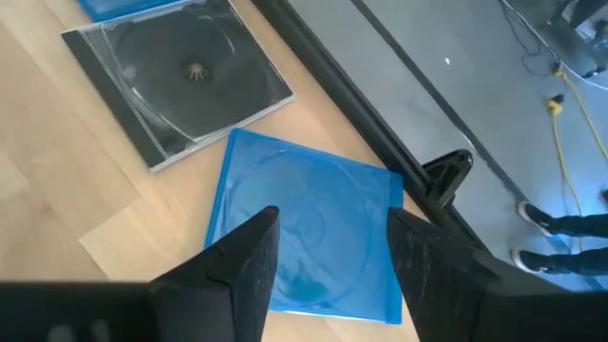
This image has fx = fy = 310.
Input: Estimate the true distance between the spot at (19, 89) and the spot at (203, 169). Tell me briefly.
Output: Best guess: 13.6 cm.
Input: the depth at the spot at (495, 233)? Tell me briefly.
Output: Close to 161.0 cm.
Input: Find the distance between the spot at (203, 169) and the camera. Tell me briefly.
Output: Approximately 24.7 cm.
Input: Tell me if the spot at (572, 315) is beyond 8 cm from the camera. Yes or no?
Output: No
Input: What's the distance between the spot at (572, 315) and the spot at (28, 267)? Tell me briefly.
Output: My estimate is 25.7 cm.
Input: Is the separation between the spot at (19, 89) and the camera under 9 cm? Yes or no?
Output: No
